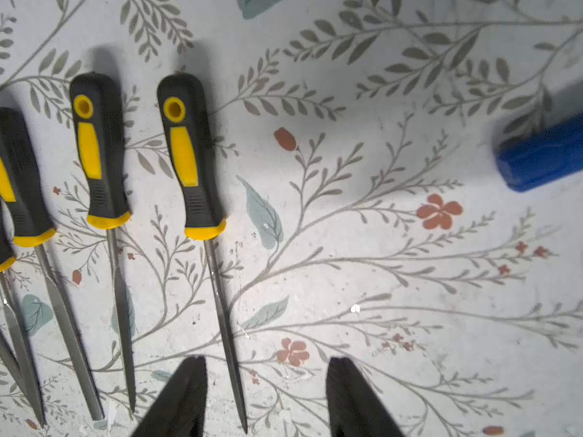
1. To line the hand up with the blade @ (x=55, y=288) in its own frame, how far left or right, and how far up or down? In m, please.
0.116 meters to the left, 0.033 meters down
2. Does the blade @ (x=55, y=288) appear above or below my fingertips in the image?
Above
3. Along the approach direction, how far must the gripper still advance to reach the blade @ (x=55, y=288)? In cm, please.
Approximately 6.8 centimeters
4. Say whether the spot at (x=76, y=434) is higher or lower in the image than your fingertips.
Lower
